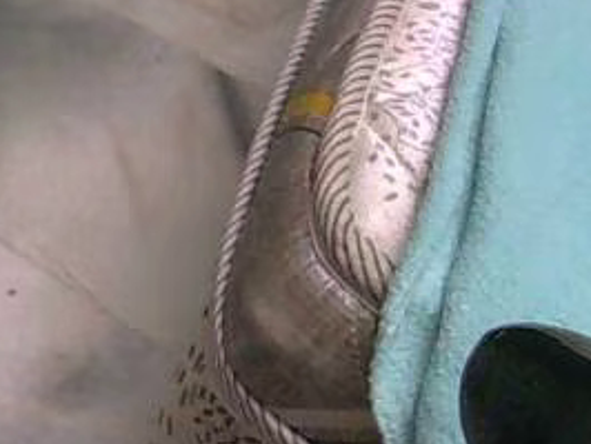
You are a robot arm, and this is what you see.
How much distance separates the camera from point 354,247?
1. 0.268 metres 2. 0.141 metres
1.
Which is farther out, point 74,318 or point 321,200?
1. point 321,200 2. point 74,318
2.
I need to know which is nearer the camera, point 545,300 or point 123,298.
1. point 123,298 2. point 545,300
2.
